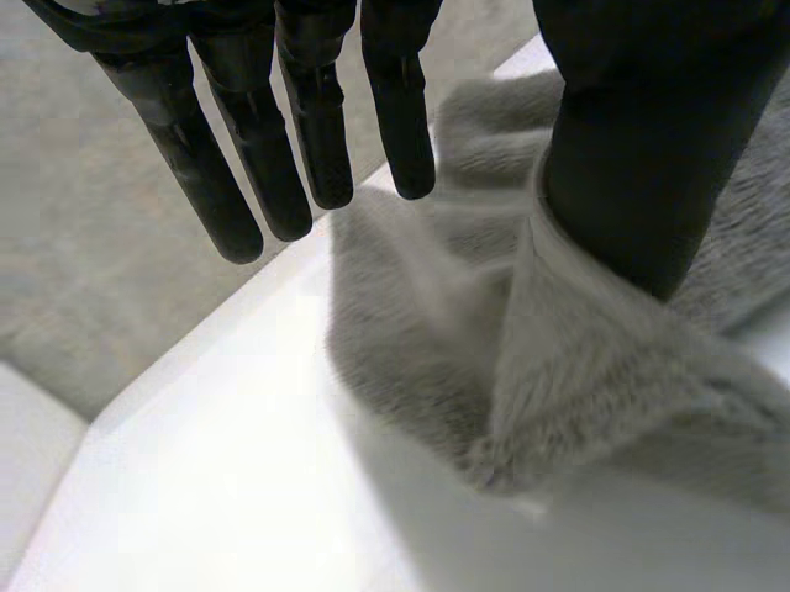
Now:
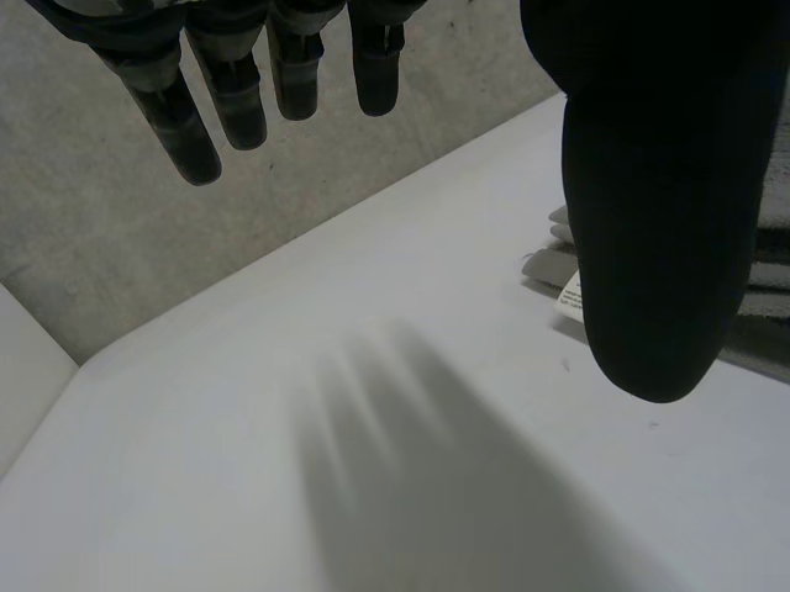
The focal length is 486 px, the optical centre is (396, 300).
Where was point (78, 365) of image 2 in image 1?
[88, 423]
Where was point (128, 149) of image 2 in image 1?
[95, 192]
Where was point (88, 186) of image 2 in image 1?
[61, 239]
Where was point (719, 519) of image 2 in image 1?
out of view
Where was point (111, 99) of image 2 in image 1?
[66, 144]
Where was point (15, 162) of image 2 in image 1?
out of view
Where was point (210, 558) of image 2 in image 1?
out of view
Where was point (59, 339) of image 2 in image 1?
[65, 401]
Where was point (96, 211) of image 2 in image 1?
[75, 262]
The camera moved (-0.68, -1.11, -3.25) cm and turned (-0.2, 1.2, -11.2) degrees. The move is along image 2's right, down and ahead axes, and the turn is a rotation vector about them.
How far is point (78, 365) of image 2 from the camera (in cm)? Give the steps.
Match in image 1: (88, 423)
Lens distortion: small
With the camera's turn undone = (88, 423) rotated by (0.2, -1.2, 11.2) degrees = (56, 359)
Shift in x = 56 - 78 = -22 px
Pixels from centre = 56 - 396 = -340 px
Depth = (focal length · move right - pixels from centre · move ahead) / shift = (486 · (-0.68) - (-340) · (-3.25)) / (-22) = (-330.48 - 1105) / (-22) = -1435.48 / (-22) = 65.2 cm
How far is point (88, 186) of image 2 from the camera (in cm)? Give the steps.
Match in image 1: (61, 239)
Lens distortion: small
With the camera's turn undone = (61, 239) rotated by (0.2, -1.2, 11.2) degrees = (64, 170)
Shift in x = 64 - 88 = -24 px
Pixels from centre = 64 - 396 = -332 px
Depth = (focal length · move right - pixels from centre · move ahead) / shift = (486 · (-0.68) - (-332) · (-3.25)) / (-24) = (-330.48 - 1079) / (-24) = -1409.48 / (-24) = 58.7 cm
